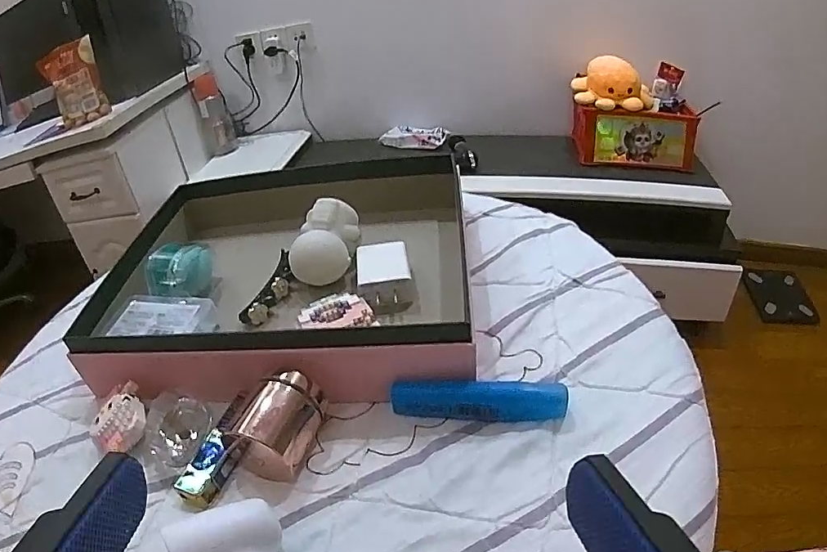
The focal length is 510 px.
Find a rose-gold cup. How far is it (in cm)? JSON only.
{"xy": [282, 419], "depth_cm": 26.5}
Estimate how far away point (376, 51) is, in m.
1.315
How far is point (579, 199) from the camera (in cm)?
107.1
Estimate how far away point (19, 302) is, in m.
1.923
